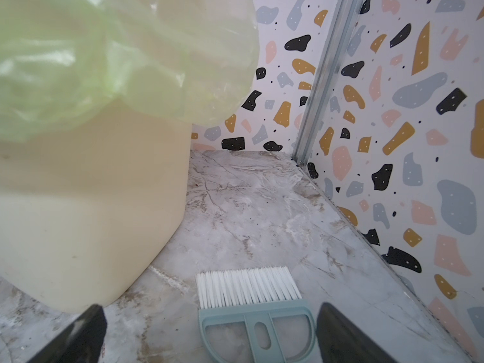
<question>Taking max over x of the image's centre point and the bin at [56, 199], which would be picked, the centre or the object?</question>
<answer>the centre</answer>
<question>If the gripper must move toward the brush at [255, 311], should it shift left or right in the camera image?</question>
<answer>right</answer>
